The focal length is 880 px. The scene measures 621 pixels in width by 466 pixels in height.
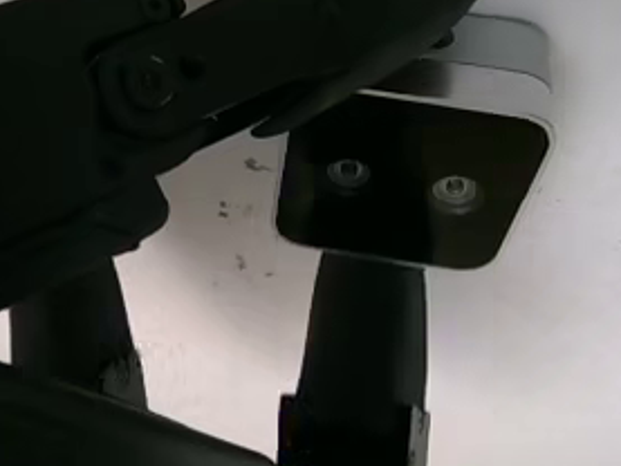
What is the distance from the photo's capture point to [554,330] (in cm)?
22.9

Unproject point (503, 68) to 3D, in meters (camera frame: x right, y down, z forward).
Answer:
(0.027, -0.024, 0.130)

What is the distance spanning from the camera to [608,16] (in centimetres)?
14.2

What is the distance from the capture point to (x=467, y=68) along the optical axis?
0.424 ft

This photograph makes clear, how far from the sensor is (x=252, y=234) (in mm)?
209

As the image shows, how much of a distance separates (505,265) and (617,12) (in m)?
0.078

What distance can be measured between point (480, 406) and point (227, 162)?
131 millimetres

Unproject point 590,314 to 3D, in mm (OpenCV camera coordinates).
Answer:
(67, 20, 220)

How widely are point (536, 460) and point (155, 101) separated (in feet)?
0.832

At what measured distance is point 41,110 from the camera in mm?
83

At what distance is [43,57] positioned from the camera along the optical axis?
0.084 metres

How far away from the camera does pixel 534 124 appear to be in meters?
0.129

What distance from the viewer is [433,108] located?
0.129 m

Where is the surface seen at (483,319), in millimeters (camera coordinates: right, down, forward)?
(43, 22, 229)

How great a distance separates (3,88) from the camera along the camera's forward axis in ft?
0.266
